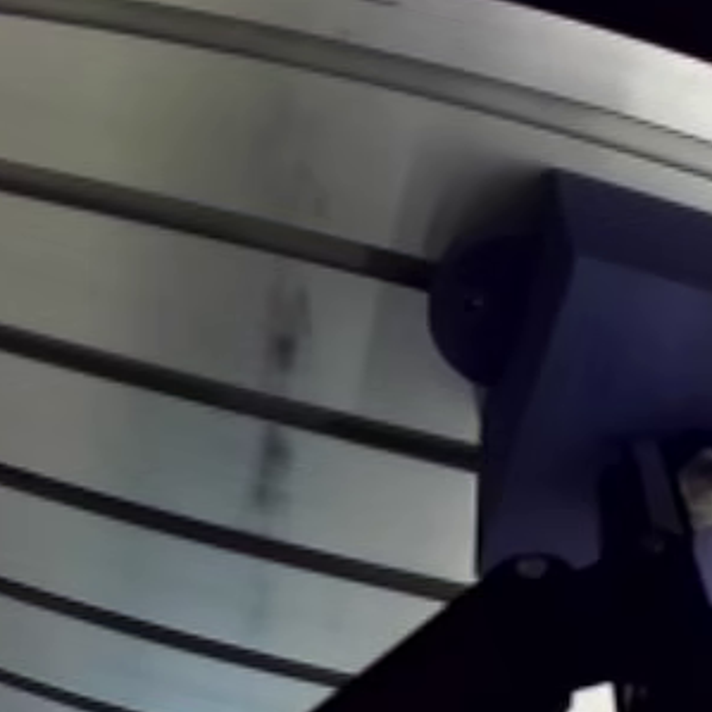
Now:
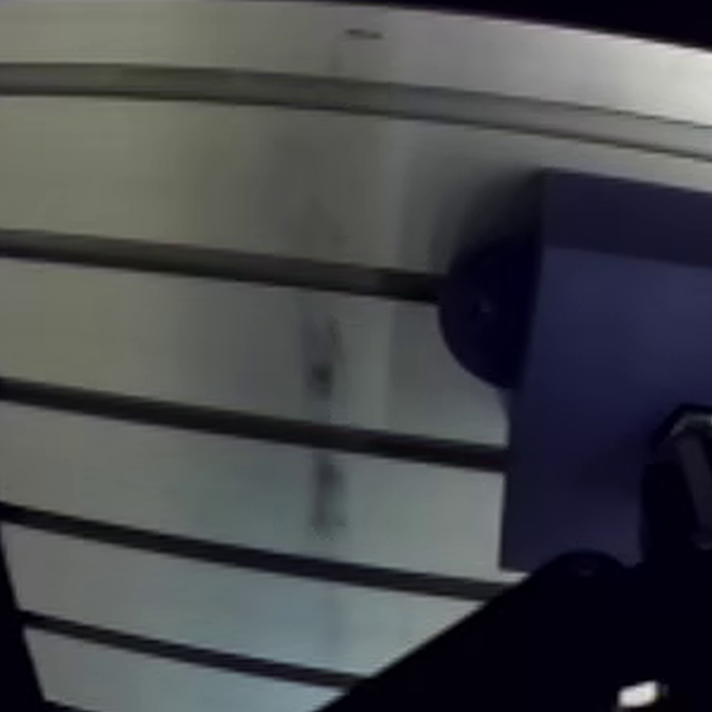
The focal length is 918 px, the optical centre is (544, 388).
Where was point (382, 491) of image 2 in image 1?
[332, 473]
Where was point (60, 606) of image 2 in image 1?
out of view
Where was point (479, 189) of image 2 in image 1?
[476, 176]
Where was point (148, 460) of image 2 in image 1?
[90, 414]
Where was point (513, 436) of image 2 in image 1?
[486, 435]
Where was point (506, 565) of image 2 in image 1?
[479, 565]
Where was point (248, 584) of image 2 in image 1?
[178, 553]
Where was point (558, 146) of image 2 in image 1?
[563, 144]
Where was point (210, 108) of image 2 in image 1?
[209, 55]
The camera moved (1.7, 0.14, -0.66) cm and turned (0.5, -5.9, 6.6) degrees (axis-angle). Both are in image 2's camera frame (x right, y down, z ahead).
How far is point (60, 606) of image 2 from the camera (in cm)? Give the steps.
In image 1: out of view, so can't triangulate
Depth by eye ≈ 29.8 cm
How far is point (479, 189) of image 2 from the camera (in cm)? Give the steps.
In image 1: (476, 176)
Lens distortion: small
Corrected for the turn = (476, 176) rotated by (-0.5, 5.9, -6.6) degrees = (547, 189)
Parallax in x = 547 - 479 = 68 px
Pixels from centre = 547 - 544 = 3 px
Depth = (focal length · move right - pixels from centre · move ahead) / parallax = (918 · 1.7 - 3 · (-0.66)) / 68 = (1560.6 - (-1.98)) / 68 = 1562.58 / 68 = 23.0 cm
